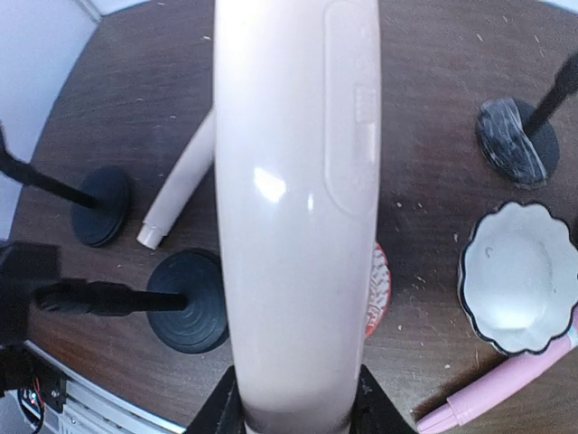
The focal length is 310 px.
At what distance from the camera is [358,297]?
0.198 feet

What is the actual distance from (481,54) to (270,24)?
424mm

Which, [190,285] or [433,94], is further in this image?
[433,94]

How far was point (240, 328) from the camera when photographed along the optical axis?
0.06 meters

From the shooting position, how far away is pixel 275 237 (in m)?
0.05

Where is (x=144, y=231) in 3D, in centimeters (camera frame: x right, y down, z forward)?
(-16.4, 1.8, 31.0)

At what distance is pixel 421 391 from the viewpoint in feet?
0.79

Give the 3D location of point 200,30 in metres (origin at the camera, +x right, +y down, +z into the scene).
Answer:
(-0.152, -0.303, 0.426)

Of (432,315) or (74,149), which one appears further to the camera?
(74,149)

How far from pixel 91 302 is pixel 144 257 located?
7.08 inches

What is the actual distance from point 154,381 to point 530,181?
47.0 centimetres

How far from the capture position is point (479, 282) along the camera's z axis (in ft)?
0.81

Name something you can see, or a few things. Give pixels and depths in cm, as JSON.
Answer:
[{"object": "white scalloped dish", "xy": [515, 280], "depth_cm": 24.0}]

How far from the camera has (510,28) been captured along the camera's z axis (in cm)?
32.9

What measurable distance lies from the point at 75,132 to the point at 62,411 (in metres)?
0.45

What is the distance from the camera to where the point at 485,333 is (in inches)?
8.26

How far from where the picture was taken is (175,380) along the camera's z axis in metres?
0.28

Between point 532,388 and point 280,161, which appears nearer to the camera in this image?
point 280,161
